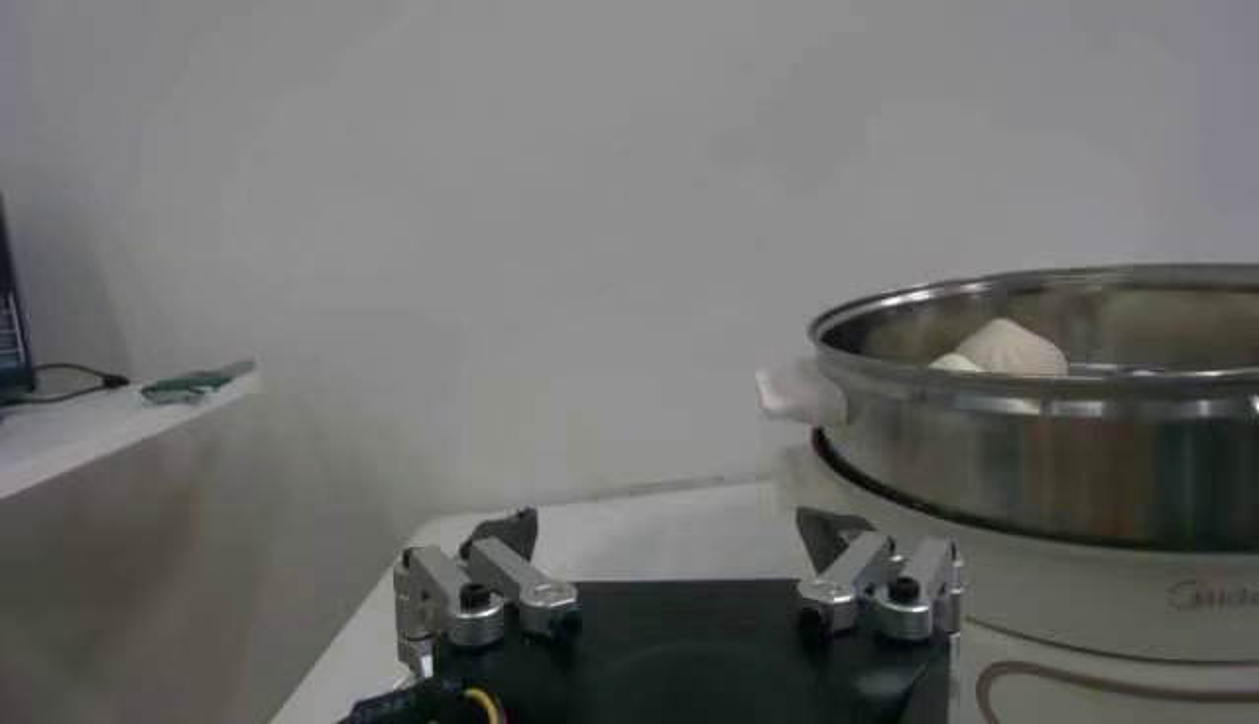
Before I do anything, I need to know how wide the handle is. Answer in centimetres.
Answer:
4.9 centimetres.
